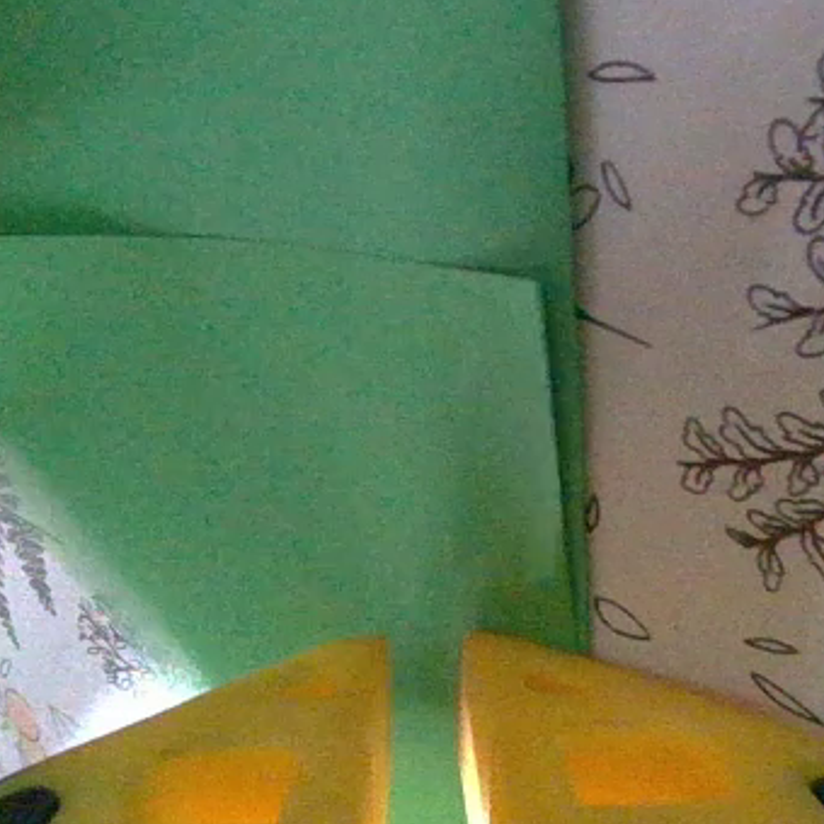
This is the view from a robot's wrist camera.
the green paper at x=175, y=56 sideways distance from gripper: 1.0 inches left
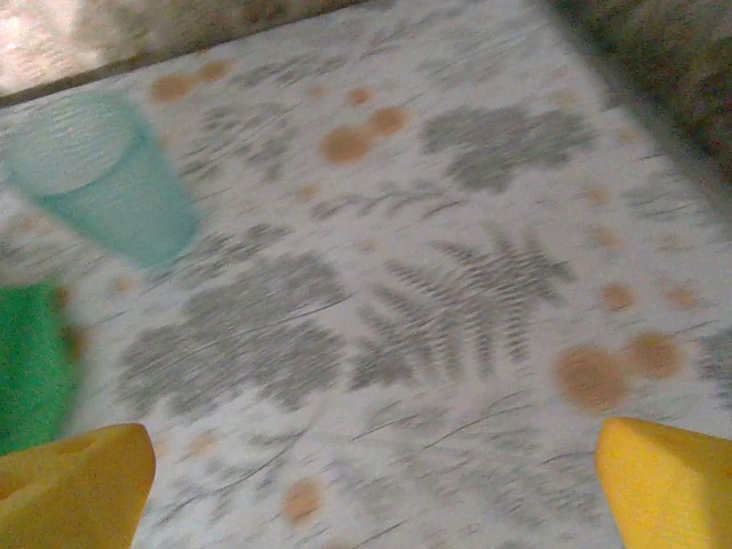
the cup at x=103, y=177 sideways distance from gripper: 5.4 inches left
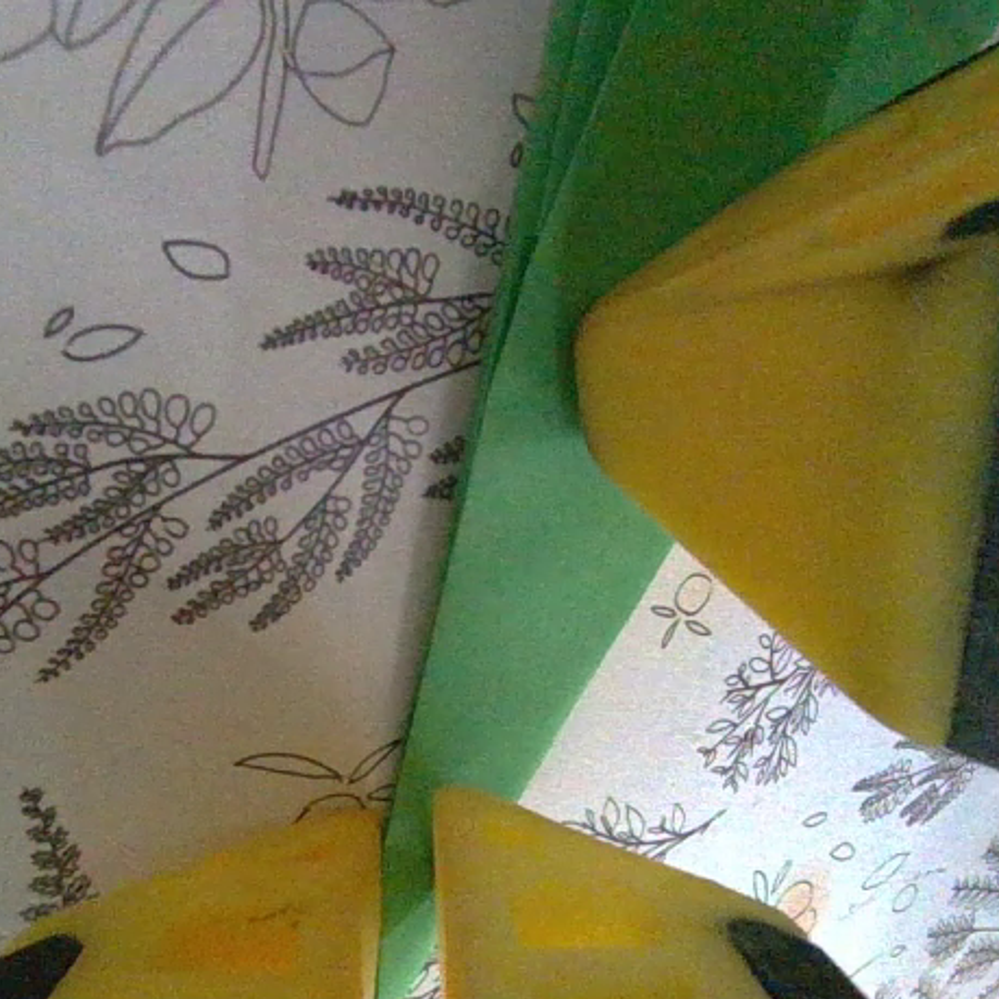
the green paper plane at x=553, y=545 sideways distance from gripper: 0.6 inches right
